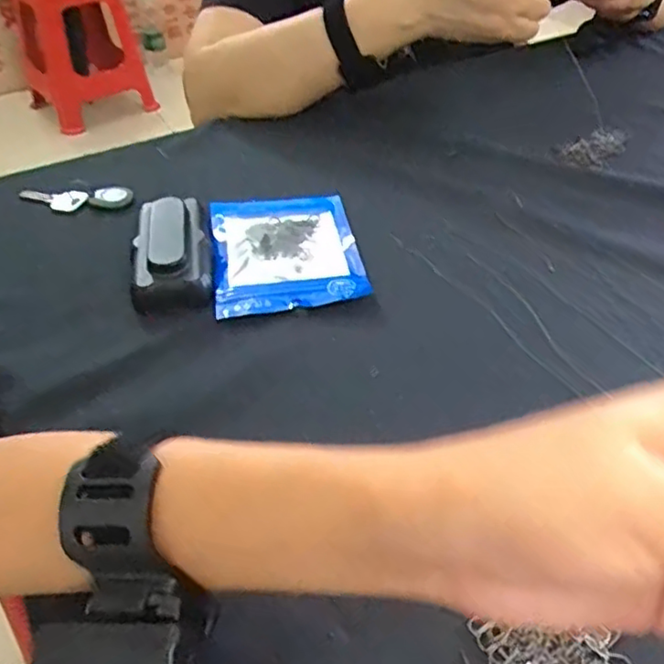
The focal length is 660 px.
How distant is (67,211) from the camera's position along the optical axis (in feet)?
1.815

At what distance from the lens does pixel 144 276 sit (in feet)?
1.382

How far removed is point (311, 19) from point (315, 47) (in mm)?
42

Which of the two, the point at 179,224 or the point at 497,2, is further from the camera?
the point at 497,2

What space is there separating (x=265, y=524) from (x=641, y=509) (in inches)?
4.38

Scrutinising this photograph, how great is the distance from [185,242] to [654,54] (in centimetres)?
56.2

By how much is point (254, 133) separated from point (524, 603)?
59.2 cm

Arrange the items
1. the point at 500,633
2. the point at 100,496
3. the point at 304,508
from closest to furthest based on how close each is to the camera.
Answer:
the point at 304,508
the point at 100,496
the point at 500,633

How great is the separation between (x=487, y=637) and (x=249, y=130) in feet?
1.775

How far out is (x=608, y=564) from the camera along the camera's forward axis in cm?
13.8

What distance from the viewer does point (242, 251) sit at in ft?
1.545

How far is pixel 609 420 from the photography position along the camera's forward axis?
0.509 feet

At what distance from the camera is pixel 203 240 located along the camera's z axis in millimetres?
460

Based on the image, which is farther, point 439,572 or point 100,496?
point 100,496

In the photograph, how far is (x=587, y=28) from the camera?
73.2 centimetres

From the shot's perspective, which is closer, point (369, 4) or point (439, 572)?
point (439, 572)

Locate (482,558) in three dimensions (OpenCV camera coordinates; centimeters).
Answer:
(3.5, 5.3, 15.4)

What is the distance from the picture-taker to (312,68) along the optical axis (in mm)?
725

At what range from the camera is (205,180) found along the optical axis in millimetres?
676

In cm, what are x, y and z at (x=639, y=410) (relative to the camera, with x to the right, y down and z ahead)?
(7.3, 1.9, 15.7)

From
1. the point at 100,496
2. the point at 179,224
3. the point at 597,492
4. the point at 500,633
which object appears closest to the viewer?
the point at 597,492

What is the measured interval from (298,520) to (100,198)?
1.393 ft

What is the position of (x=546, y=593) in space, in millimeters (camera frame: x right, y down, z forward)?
(50, 61, 155)
